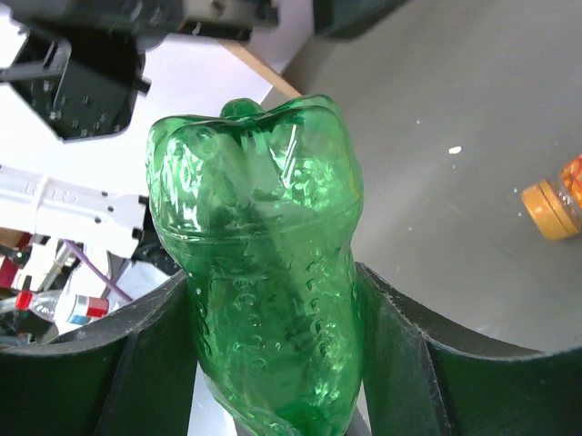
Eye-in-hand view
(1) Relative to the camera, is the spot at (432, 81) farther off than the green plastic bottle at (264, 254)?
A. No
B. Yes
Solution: B
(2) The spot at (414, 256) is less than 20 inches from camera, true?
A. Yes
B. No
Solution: A
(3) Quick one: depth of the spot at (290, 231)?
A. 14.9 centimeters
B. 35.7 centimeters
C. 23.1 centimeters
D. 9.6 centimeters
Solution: D
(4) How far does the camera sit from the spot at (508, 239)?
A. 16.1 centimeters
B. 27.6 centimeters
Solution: B
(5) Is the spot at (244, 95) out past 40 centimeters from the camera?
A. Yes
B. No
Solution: A
